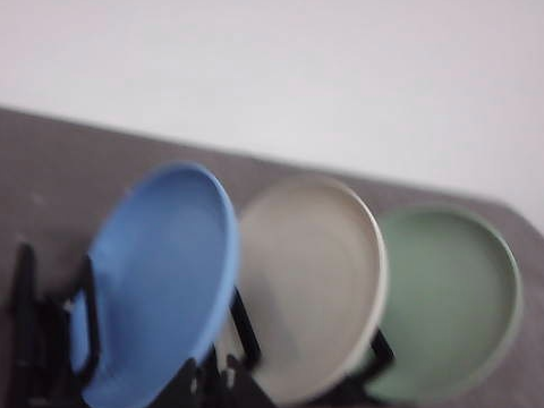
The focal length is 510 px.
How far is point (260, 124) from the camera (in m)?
0.823
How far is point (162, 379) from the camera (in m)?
0.362
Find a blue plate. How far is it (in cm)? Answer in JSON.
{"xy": [163, 255], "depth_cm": 42.9}
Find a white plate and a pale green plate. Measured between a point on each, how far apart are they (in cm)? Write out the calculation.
White plate: at (314, 270), depth ~ 46.0 cm
Pale green plate: at (450, 323), depth ~ 49.2 cm
Gap in the image plane ~ 14.5 cm
Depth gap = 49.2 - 46.0 = 3.2 cm
Total distance = sqrt(gap in the image plane**2 + depth gap**2) = sqrt(14.5**2 + 3.2**2) = 14.8 cm
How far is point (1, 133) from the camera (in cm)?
65.9
